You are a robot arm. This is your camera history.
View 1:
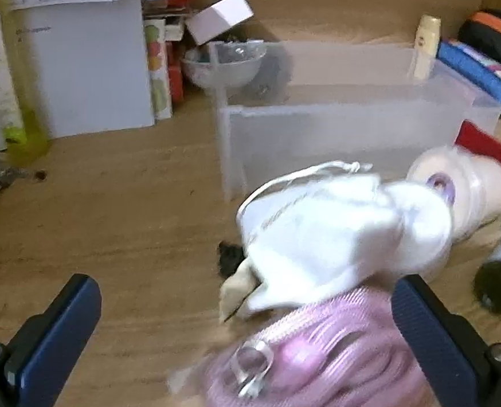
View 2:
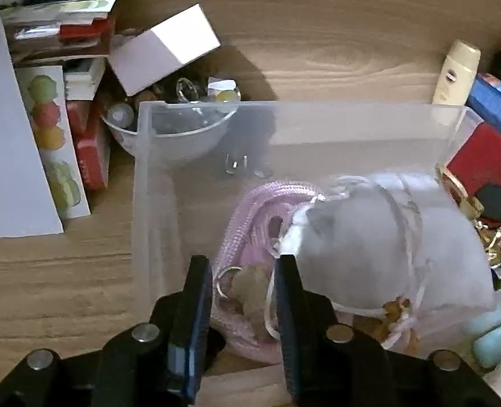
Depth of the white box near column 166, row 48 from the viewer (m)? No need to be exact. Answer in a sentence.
It's 0.21 meters away.
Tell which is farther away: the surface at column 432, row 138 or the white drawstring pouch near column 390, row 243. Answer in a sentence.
The surface at column 432, row 138 lies farther out.
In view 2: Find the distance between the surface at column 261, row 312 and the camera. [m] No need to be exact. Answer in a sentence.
That's 0.16 meters.
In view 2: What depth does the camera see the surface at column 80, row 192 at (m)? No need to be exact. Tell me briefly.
Roughly 0.22 meters from the viewpoint.
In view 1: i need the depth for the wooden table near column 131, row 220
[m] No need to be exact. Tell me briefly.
Maybe 0.25 meters.
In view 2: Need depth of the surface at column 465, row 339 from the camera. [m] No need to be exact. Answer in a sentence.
I'd say 0.18 meters.
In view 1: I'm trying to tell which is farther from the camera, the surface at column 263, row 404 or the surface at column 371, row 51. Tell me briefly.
The surface at column 371, row 51, by depth.
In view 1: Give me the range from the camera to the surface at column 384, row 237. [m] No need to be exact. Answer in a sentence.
The surface at column 384, row 237 sits about 0.17 meters away.
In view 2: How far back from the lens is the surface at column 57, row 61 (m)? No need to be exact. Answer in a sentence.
I'd estimate 0.17 meters.
